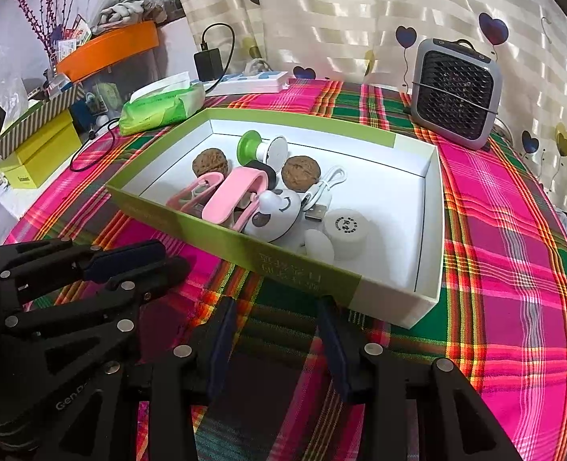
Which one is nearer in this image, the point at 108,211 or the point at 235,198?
the point at 235,198

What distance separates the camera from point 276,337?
117 mm

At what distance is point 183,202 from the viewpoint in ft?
0.546

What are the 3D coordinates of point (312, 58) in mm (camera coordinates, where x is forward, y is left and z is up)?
(396, -60, 339)

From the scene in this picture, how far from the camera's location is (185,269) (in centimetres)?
13.8

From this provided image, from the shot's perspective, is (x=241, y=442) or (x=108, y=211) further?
(x=108, y=211)

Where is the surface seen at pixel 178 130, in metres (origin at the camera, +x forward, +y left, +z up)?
(0.221, 0.106, 0.104)

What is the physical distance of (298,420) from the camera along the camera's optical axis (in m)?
0.088

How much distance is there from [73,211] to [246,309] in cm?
24.6

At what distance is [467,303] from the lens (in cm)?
11.6

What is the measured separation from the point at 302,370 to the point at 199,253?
0.098 meters

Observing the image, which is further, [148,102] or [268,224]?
[148,102]

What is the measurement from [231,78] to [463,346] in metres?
0.503

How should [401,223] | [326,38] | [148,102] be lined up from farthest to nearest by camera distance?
[326,38] > [148,102] > [401,223]

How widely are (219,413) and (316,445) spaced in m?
0.048

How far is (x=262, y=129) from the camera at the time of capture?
0.780 ft

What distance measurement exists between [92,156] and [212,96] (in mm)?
244

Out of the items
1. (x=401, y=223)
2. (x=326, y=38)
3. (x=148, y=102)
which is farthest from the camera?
(x=326, y=38)

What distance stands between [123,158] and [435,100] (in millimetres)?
409

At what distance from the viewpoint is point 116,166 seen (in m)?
0.257

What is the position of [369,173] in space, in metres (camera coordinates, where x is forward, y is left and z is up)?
(0.199, -0.074, 0.049)

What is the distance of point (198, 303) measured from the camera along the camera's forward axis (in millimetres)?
131

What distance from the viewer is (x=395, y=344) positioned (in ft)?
0.353
